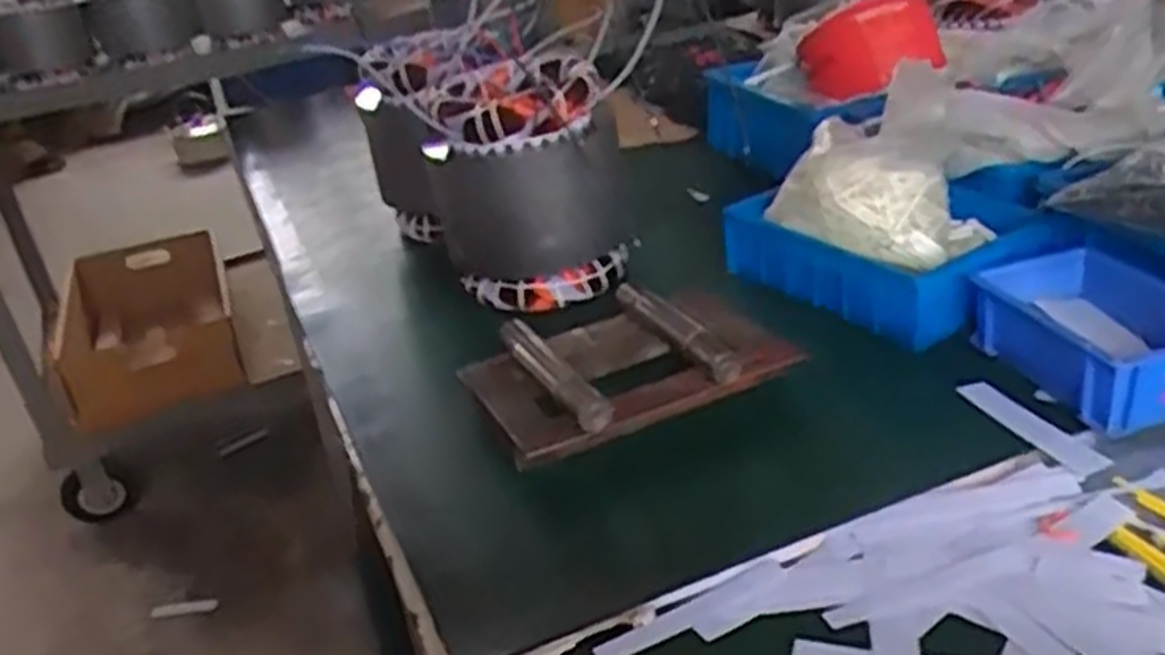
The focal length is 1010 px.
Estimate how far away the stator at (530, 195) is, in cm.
85.8
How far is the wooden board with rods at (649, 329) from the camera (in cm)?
67.1
